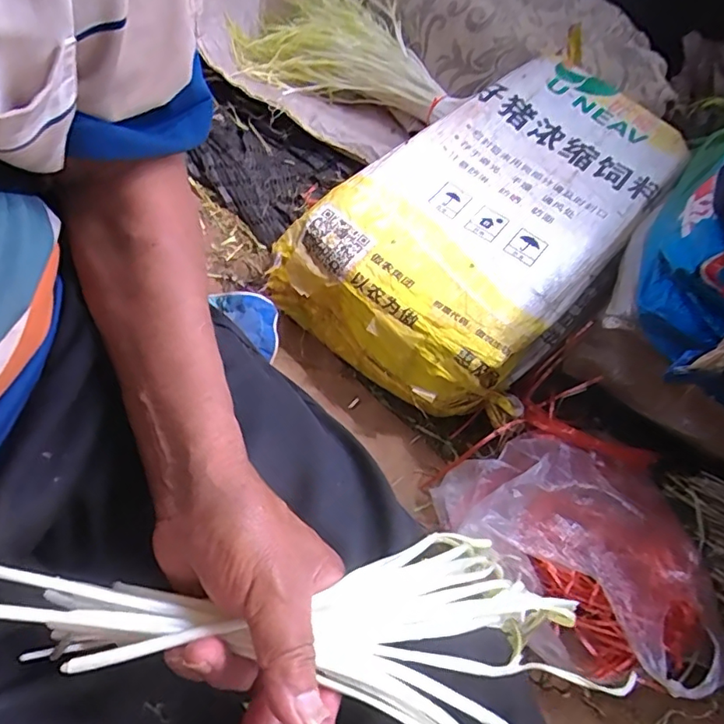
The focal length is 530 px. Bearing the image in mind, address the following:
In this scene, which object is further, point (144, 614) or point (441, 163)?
point (441, 163)

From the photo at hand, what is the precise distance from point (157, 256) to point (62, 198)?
0.262 feet

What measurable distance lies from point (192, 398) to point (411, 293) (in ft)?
1.55

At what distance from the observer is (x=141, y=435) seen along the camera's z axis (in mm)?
298

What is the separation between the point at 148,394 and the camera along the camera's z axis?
29.5 centimetres

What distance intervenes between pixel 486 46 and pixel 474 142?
1.026 feet

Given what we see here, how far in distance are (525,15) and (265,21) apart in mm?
579

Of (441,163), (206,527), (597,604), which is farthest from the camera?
(441,163)

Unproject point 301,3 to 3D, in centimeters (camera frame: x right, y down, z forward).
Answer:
(-13.4, -79.3, 118.0)

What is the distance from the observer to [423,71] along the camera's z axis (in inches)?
42.34

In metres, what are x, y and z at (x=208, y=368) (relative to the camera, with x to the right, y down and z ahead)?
(-0.087, 0.004, 0.302)

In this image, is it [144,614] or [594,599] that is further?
[594,599]

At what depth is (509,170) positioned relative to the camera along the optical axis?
32.36 inches

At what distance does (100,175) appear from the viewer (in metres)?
0.32

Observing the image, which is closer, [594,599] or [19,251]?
[19,251]

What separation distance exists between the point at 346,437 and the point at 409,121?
888mm

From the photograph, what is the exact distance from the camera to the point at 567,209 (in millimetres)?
834

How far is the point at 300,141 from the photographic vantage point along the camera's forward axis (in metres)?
1.03

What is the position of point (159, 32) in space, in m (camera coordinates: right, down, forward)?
(-0.109, -0.178, 0.289)

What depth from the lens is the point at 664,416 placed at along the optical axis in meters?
0.81

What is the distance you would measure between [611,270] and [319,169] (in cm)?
55.1

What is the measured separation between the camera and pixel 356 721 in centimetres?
32.3

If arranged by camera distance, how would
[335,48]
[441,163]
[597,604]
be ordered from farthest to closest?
[335,48], [441,163], [597,604]
